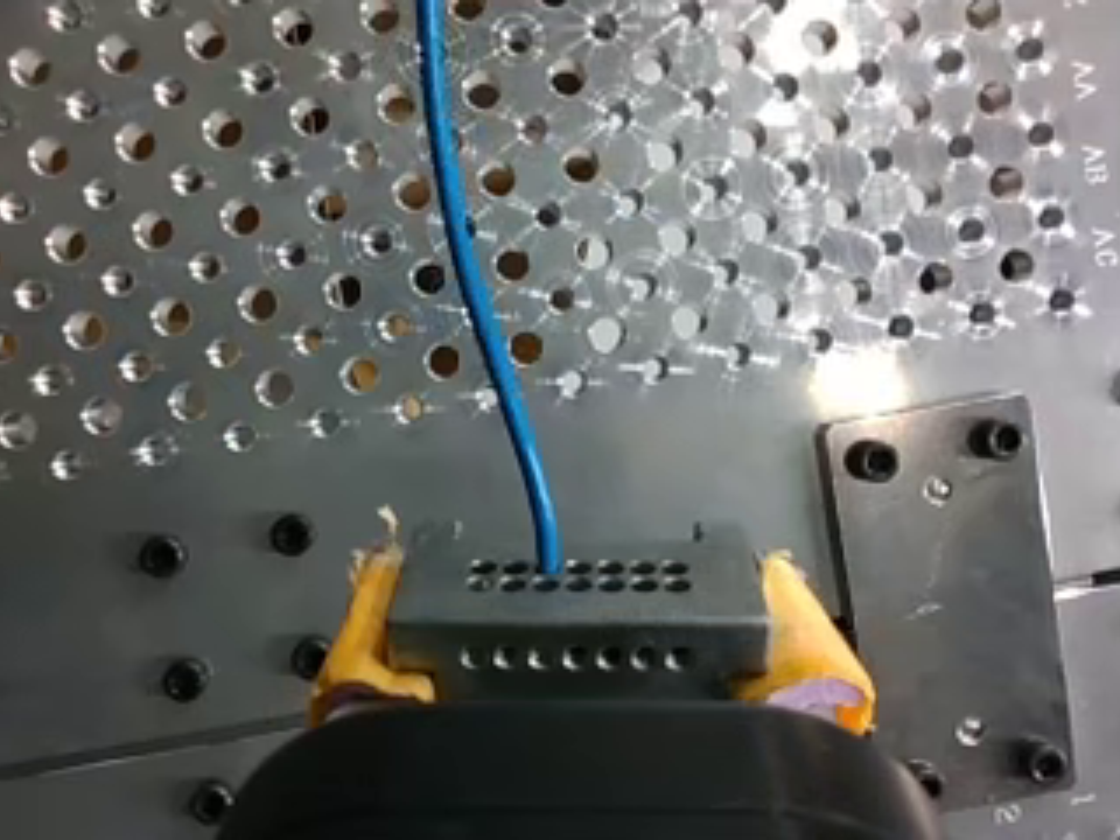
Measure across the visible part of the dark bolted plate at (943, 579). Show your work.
Actual size ≈ 5.1 cm
Edges: (846, 619), (1051, 591)
Size in the image = sqrt((1051 - 846)^2 + (619 - 591)^2) = 207 px
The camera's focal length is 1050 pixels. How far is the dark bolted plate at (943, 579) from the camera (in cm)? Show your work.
Distance = focal length * actual size / size in the image = 1050 * 5.1 / 207 = 25.9 cm
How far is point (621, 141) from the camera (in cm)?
24.9
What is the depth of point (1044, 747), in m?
0.260
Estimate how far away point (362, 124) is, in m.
0.245
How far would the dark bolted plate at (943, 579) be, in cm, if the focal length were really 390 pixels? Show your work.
Distance = focal length * actual size / size in the image = 390 * 5.1 / 207 = 9.6 cm
